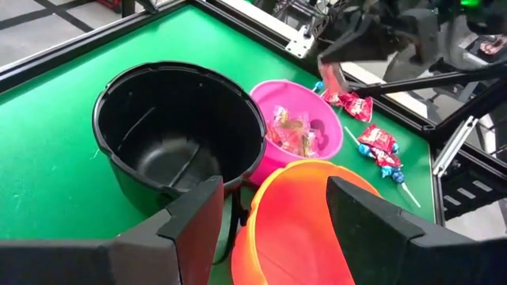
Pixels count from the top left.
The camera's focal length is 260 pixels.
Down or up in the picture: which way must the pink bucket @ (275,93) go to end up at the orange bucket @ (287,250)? down
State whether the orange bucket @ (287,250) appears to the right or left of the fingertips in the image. right
